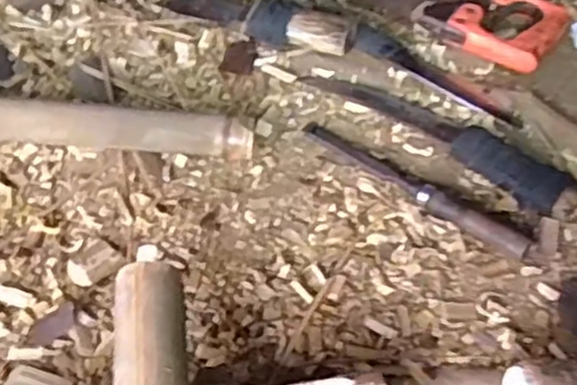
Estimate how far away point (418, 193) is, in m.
0.697
